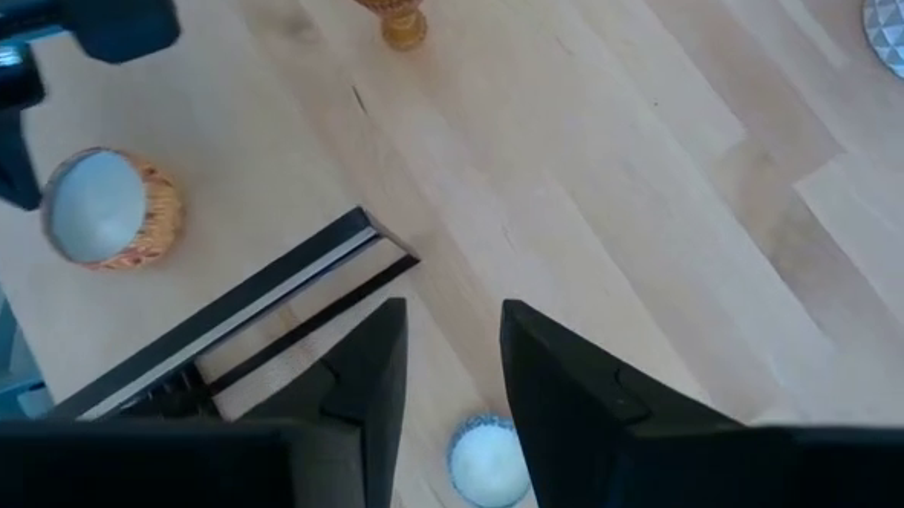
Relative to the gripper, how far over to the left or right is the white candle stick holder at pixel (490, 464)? Maybe 0.043 metres to the right.
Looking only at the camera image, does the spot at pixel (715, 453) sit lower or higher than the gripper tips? The spot at pixel (715, 453) is lower in the camera image.
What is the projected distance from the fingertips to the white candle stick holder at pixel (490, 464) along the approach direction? Estimated 0.169 metres.
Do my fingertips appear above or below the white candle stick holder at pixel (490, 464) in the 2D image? The fingertips appear above the white candle stick holder at pixel (490, 464) in the 2D image.
